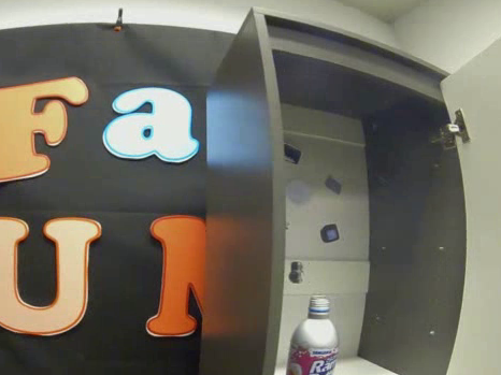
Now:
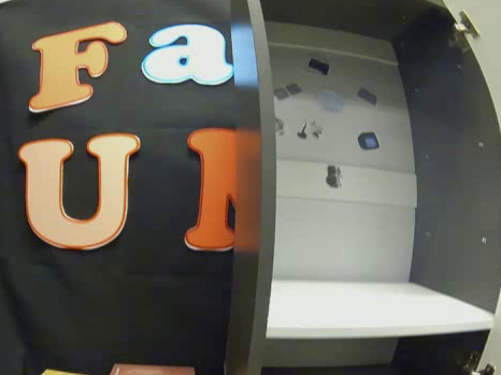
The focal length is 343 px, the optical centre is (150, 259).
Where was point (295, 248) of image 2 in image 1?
hidden
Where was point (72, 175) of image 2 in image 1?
[28, 260]
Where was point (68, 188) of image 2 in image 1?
[23, 273]
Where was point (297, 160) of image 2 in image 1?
hidden
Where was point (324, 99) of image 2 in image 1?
[292, 190]
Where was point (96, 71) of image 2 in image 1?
[53, 138]
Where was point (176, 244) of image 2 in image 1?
[137, 331]
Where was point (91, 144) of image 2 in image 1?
[49, 227]
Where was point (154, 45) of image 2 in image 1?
[117, 111]
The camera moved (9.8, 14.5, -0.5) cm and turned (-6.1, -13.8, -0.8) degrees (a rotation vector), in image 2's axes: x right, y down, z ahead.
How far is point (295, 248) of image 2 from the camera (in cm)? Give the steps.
Same point in image 1: hidden, so can't triangulate
Estimated depth ≈ 58.7 cm
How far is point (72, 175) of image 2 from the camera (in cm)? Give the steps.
Same point in image 1: (28, 260)
Lens distortion: too large to triangulate
Estimated depth ≈ 84.0 cm
